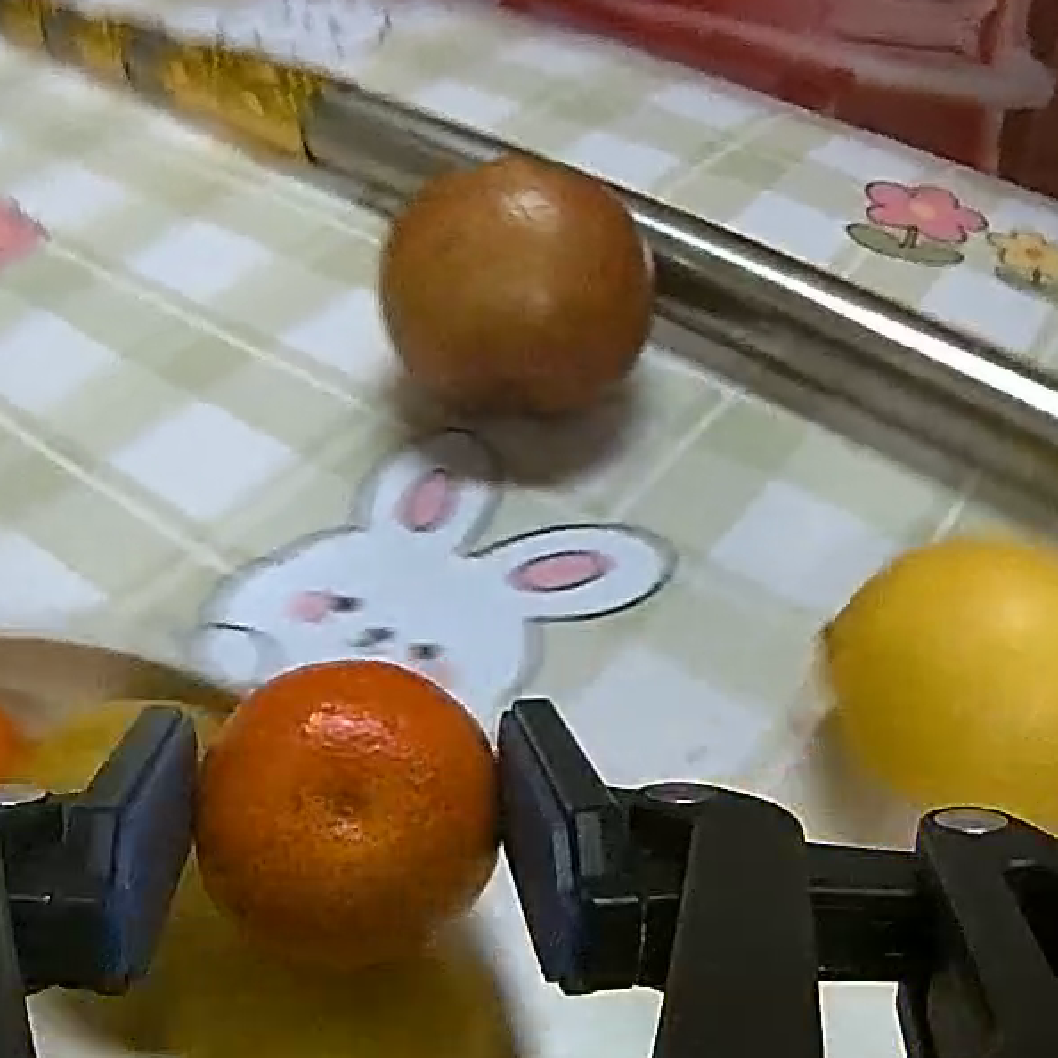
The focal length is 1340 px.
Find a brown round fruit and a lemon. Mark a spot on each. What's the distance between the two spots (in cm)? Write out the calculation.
Brown round fruit: pixel (512, 276), depth: about 29.7 cm
Lemon: pixel (987, 670), depth: about 20.7 cm
Difference in the image plane: about 10.5 cm
Depth difference = 29.7 - 20.7 = 9.0 cm
Total distance = sqrt(difference in the image plane^2 + depth difference^2) = sqrt(10.5^2 + 9.0^2) = 13.8 cm
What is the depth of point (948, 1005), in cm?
7.2
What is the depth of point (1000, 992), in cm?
6.4
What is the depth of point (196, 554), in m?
0.30
